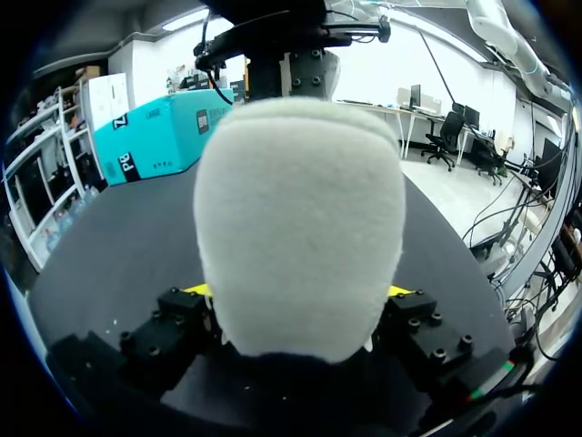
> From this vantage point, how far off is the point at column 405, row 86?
234.8 centimetres
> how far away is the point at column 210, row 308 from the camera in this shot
7.6 centimetres
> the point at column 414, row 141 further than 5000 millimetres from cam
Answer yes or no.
no
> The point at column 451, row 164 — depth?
234.5 centimetres
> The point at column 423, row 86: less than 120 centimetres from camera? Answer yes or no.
no
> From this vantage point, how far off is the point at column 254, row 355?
6.1 centimetres
